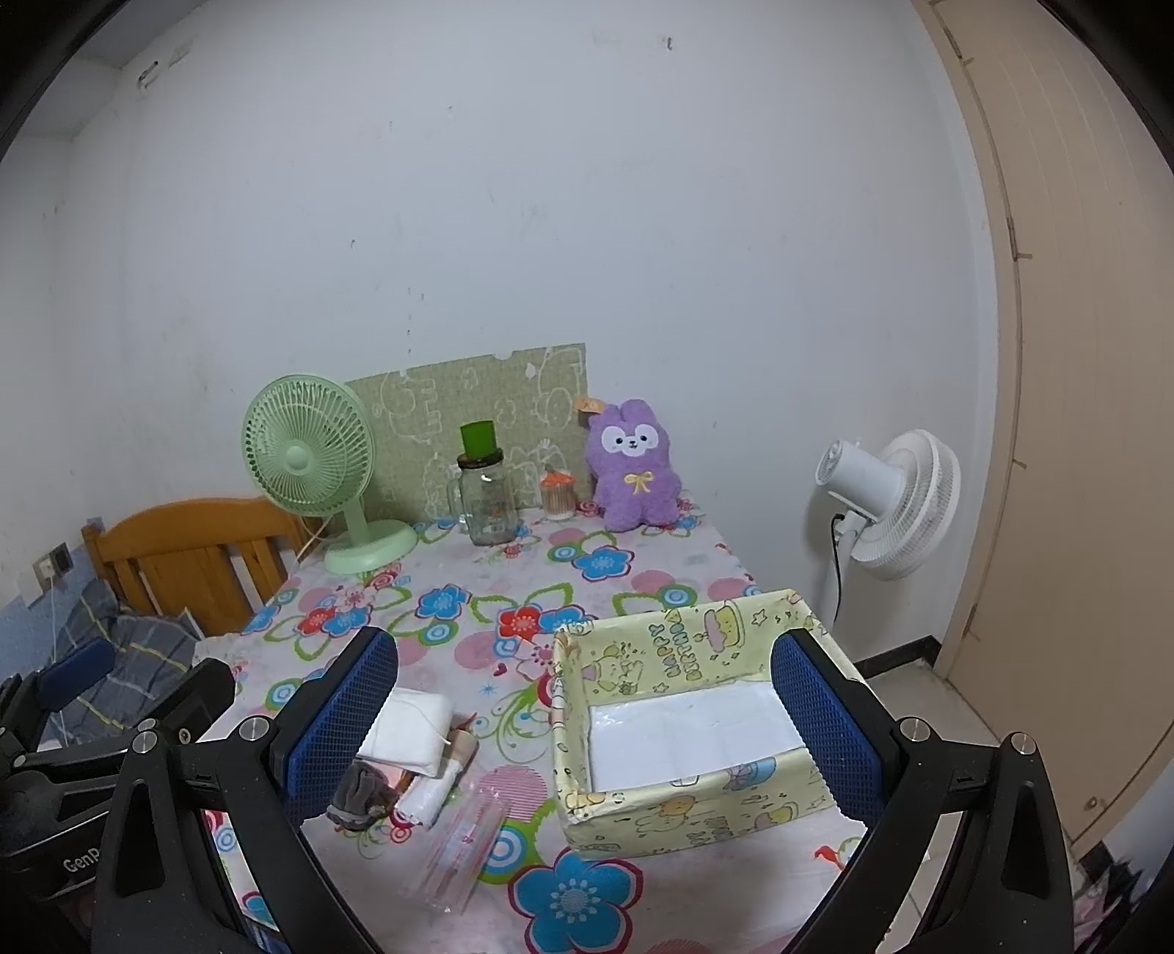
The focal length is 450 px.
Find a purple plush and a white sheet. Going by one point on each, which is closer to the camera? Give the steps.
Purple plush: pixel (635, 467), depth ≈ 67.9 cm
White sheet: pixel (690, 734), depth ≈ 31.3 cm
Comparison: 31.3 < 67.9
Closer: white sheet
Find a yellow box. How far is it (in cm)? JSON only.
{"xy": [624, 808], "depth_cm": 18.4}
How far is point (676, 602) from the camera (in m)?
0.498
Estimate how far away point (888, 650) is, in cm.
107.0
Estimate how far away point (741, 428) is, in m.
0.796
